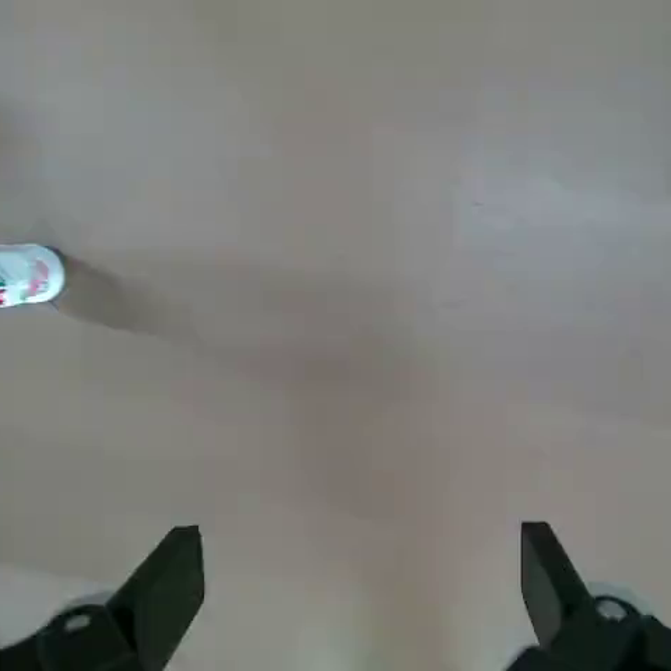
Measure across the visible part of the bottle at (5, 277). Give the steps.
Real size ≈ 6.1 cm
Endpoints: (4, 246), (6, 306)
Size in pixels = √((6 - 4)² + (306 - 246)²) = 60 px
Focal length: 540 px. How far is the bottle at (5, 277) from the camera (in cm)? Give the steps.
Distance = focal length × real size / size in pixels = 540 × 6.1 / 60 = 54.9 cm
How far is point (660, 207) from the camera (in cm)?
57.7
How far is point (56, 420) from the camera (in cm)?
65.3
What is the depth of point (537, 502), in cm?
64.4
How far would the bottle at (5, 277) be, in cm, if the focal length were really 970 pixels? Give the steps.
Distance = focal length × real size / size in pixels = 970 × 6.1 / 60 = 98.6 cm
